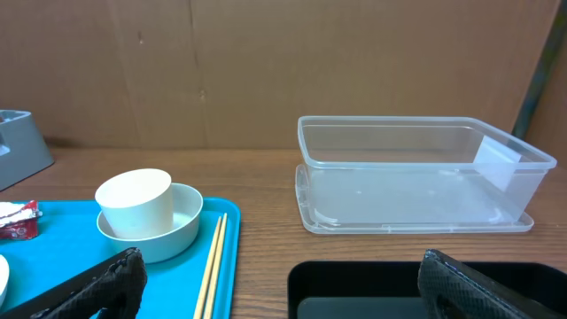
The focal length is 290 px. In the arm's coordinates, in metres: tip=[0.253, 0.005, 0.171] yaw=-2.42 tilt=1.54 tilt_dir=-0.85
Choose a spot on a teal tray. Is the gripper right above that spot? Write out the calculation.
Teal tray: pixel (48, 258)
Going straight down, the gripper lands: below the picture
Offset right in the picture ≈ -0.277 m
Offset up in the picture ≈ 0.180 m
Picture right, in the arm's axes = (cos(yaw), sin(yaw)) = (cos(-2.42), sin(-2.42)) = (-0.751, -0.661)
Picture up, in the arm's axes = (-sin(yaw), cos(yaw)) = (0.661, -0.751)
Move = offset right × picture right + offset up × picture up = -0.277 × (-0.751, -0.661) + 0.180 × (0.661, -0.751) = (0.327, 0.048) m
Target = tip + move = (0.253, 0.005) + (0.327, 0.048) = (0.580, 0.053) m
Distance to move = √(0.327² + 0.048²) = 0.331 m
Lined up (within 0.02 m)? 0.331 ≥ 0.02, so no
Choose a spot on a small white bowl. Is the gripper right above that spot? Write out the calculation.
Small white bowl: pixel (162, 246)
Going straight down, the gripper lands: below the picture
Offset right in the picture ≈ -0.133 m
Offset up in the picture ≈ 0.174 m
Picture right, in the arm's axes = (cos(yaw), sin(yaw)) = (cos(-2.42), sin(-2.42)) = (-0.751, -0.661)
Picture up, in the arm's axes = (-sin(yaw), cos(yaw)) = (0.661, -0.751)
Move = offset right × picture right + offset up × picture up = -0.133 × (-0.751, -0.661) + 0.174 × (0.661, -0.751) = (0.215, -0.043) m
Target = tip + move = (0.253, 0.005) + (0.215, -0.043) = (0.468, -0.038) m
Distance to move = √(0.215² + (-0.043)²) = 0.219 m
Lined up (within 0.02 m)? 0.219 ≥ 0.02, so no
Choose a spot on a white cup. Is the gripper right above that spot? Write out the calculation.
White cup: pixel (133, 196)
Going straight down, the gripper lands: below the picture
Offset right in the picture ≈ -0.162 m
Offset up in the picture ≈ 0.192 m
Picture right, in the arm's axes = (cos(yaw), sin(yaw)) = (cos(-2.42), sin(-2.42)) = (-0.751, -0.661)
Picture up, in the arm's axes = (-sin(yaw), cos(yaw)) = (0.661, -0.751)
Move = offset right × picture right + offset up × picture up = -0.162 × (-0.751, -0.661) + 0.192 × (0.661, -0.751) = (0.249, -0.037) m
Target = tip + move = (0.253, 0.005) + (0.249, -0.037) = (0.502, -0.032) m
Distance to move = √(0.249² + (-0.037)²) = 0.252 m
Lined up (within 0.02 m)? 0.252 ≥ 0.02, so no
